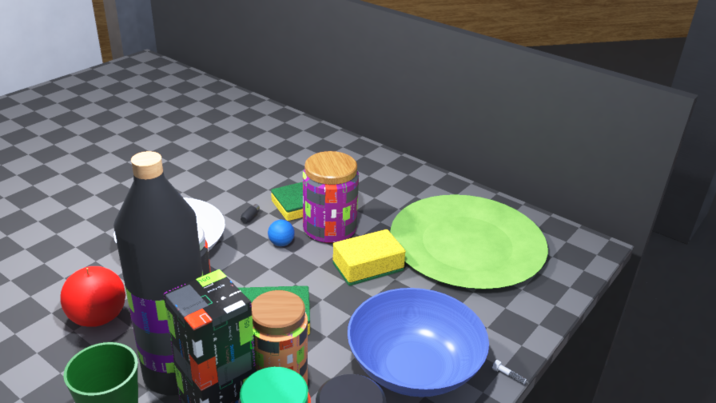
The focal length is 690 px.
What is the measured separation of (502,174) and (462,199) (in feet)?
0.412

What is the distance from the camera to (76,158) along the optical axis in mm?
1310

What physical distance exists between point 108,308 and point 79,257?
7.56 inches

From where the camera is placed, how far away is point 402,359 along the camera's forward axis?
35.69 inches

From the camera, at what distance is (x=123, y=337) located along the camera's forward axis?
926mm

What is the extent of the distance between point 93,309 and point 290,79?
800 mm

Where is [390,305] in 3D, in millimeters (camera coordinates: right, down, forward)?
(44, 143, 943)

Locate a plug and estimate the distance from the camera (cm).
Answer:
(249, 213), 115.1 cm

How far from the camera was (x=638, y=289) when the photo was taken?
7.159ft

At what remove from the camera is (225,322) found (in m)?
0.704

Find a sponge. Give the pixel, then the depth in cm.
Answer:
[368,257], 102.7 cm

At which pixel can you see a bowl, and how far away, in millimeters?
(417, 341), 934 millimeters

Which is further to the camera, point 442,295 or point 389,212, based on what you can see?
point 389,212

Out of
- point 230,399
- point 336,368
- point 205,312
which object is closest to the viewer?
point 205,312

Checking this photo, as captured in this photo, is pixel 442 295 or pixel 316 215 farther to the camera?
pixel 316 215

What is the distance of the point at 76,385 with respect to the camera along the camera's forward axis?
77.0 centimetres

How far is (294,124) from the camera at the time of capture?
146.5 cm

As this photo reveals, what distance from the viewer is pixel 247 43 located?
159.2 cm

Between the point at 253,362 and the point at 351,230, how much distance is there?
1.297ft

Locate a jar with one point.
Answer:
(330,197)

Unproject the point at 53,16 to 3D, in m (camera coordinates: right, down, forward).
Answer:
(-0.818, -0.496, 1.841)
